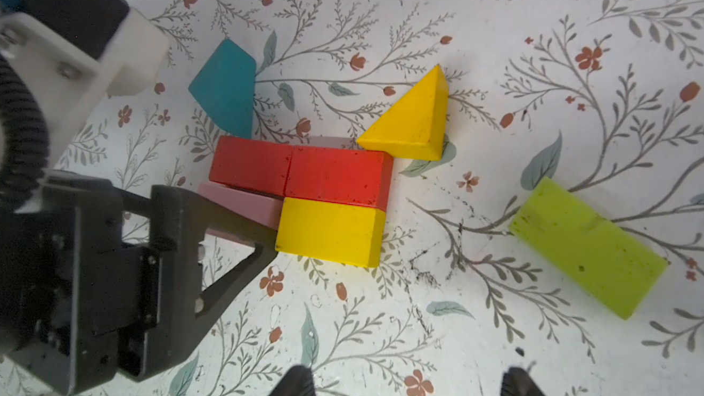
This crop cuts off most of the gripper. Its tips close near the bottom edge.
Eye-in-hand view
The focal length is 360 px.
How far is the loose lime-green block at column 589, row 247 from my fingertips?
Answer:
Around 0.106 m, I'd say.
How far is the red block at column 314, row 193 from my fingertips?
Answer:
Around 0.133 m, I'd say.
